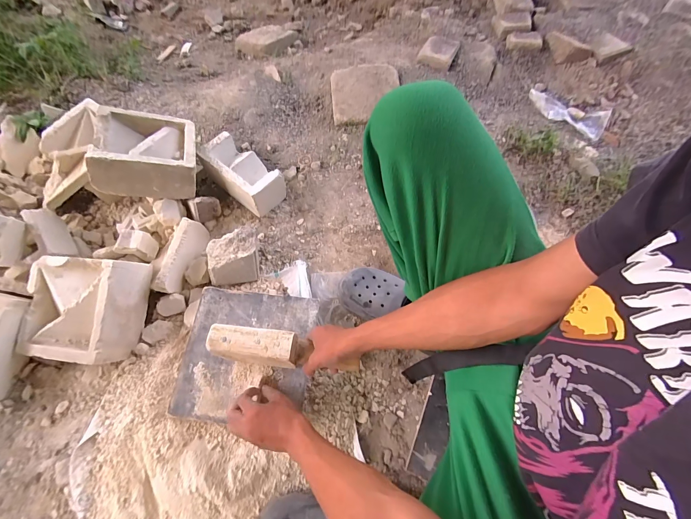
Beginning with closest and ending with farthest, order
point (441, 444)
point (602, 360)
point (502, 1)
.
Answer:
point (602, 360) < point (441, 444) < point (502, 1)

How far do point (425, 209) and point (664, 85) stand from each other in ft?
3.73

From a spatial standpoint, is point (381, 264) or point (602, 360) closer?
point (602, 360)

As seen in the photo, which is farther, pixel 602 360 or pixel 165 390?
pixel 165 390

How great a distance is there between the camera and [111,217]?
78.5cm

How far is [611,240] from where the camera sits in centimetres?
24.3

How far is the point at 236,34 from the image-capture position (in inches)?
52.07

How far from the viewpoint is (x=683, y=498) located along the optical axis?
0.517 ft

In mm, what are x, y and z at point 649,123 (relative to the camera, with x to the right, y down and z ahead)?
(874, -391, 875)

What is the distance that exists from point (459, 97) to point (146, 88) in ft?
3.35

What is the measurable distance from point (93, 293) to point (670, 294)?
0.81 m

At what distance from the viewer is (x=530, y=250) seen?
1.175ft

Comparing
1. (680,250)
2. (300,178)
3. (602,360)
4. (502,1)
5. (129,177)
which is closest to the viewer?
(680,250)

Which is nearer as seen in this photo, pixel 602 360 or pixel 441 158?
pixel 602 360

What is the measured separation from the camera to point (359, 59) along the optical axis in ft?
3.28

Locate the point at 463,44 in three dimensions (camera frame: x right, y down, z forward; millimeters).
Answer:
(377, -685, 970)

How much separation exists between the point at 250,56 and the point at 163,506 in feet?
4.51

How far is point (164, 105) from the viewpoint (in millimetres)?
897

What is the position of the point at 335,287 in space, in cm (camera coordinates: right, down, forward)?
(-2.3, 6.5, 70.7)

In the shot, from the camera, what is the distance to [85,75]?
905mm

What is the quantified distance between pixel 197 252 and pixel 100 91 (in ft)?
2.10

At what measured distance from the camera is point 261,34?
120.5cm

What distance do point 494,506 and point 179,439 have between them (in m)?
0.50
